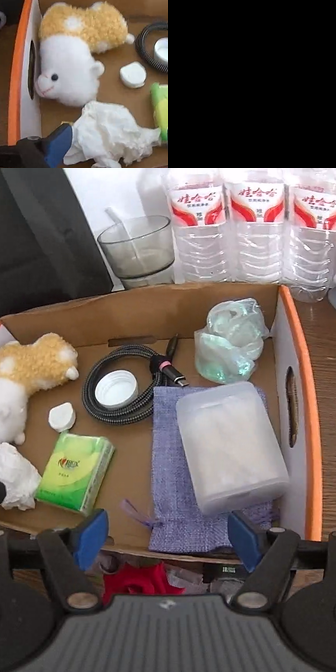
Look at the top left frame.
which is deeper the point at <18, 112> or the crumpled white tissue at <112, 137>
crumpled white tissue at <112, 137>
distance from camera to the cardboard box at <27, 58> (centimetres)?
19.6
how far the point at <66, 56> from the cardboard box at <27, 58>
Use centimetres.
3.8
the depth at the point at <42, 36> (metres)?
0.227
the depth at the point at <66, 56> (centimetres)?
20.8
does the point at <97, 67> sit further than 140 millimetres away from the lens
Yes
